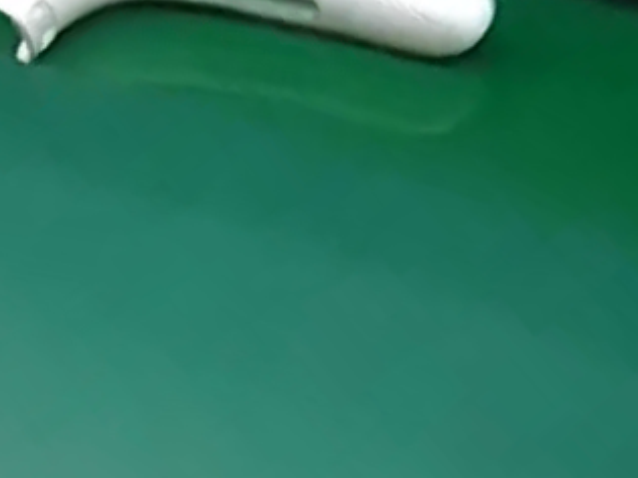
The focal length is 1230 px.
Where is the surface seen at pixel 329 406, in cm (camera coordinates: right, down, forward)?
(0.3, 5.9, 44.5)

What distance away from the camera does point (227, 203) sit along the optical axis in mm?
487

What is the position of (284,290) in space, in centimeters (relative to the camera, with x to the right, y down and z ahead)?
(-1.4, 1.9, 47.0)

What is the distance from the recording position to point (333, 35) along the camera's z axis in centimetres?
54.4

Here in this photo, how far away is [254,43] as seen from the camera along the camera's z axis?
21.00 inches

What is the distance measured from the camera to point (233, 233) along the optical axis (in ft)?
1.576

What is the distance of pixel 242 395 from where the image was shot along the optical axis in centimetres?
44.4

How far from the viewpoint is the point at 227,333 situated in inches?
18.00

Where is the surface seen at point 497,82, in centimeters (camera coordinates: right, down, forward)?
(7.7, -6.9, 54.1)

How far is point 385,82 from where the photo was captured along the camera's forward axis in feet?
1.761

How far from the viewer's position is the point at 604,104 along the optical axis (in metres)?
0.528

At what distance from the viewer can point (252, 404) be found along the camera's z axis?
17.39 inches
